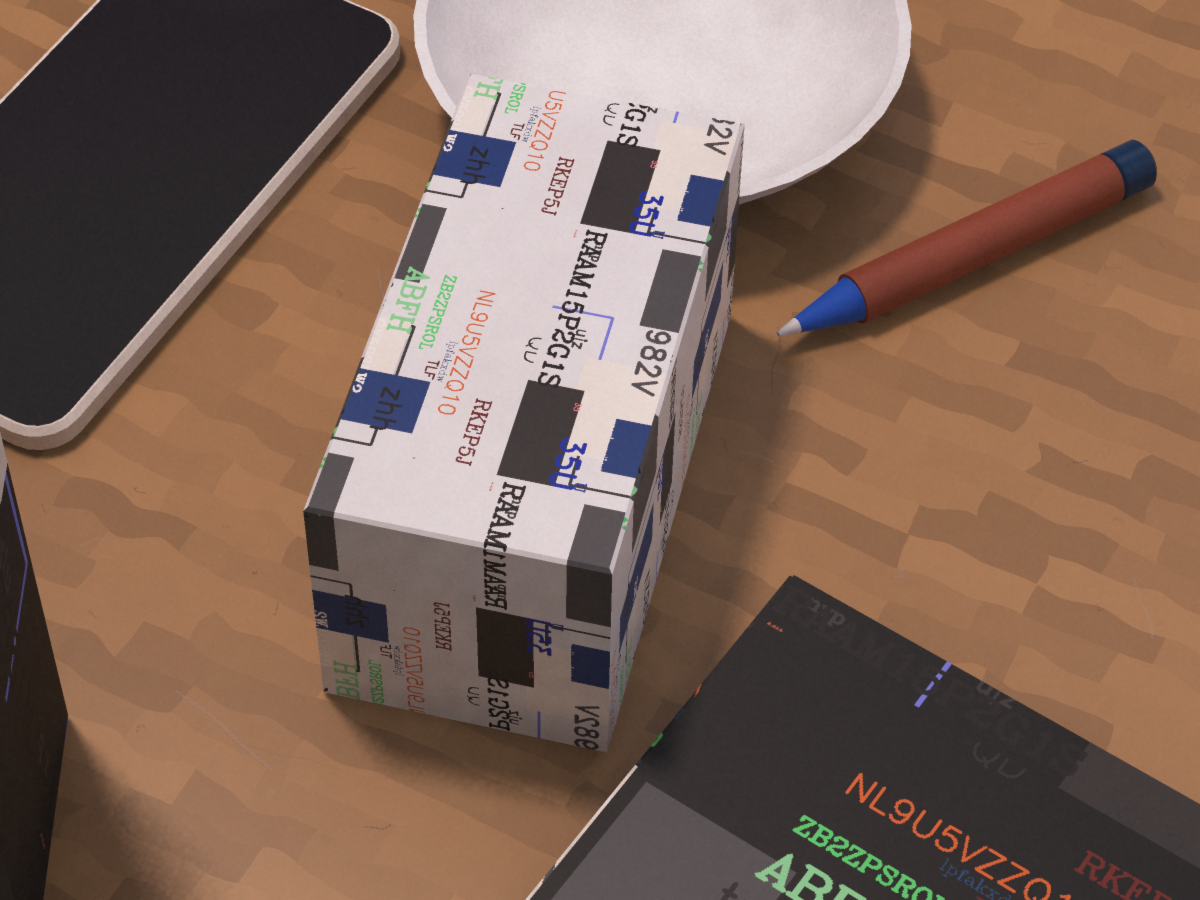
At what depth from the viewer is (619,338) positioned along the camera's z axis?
61.8cm

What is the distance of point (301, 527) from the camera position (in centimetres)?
67.1

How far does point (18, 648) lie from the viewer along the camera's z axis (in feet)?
1.905

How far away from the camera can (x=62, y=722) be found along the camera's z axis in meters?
0.631

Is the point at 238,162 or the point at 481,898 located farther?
the point at 238,162

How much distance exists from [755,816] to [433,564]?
8.5 centimetres

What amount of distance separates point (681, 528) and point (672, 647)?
3.3cm

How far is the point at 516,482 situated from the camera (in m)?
0.595

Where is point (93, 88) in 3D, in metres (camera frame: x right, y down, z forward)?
(-0.127, -0.091, 0.743)

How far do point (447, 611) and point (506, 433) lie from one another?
0.127ft

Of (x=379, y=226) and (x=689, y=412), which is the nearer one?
(x=689, y=412)

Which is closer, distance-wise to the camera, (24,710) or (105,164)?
(24,710)

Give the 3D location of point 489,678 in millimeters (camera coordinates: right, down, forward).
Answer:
(-23, 48, 622)

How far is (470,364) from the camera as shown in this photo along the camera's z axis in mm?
613

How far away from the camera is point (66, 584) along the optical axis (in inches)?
26.00

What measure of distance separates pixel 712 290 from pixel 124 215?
15.3 centimetres

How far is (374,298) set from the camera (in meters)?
0.713
